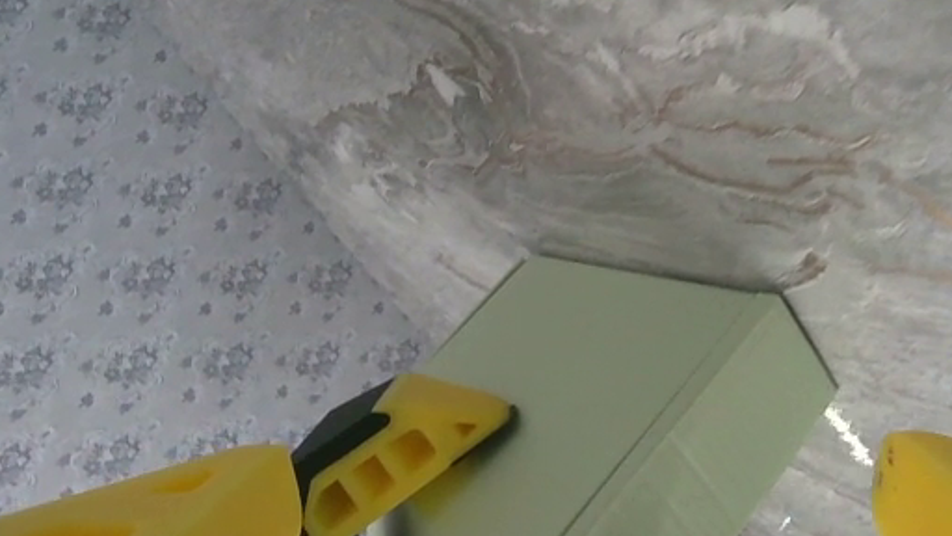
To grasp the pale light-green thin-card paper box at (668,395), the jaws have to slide right.
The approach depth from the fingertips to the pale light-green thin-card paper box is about three inches.
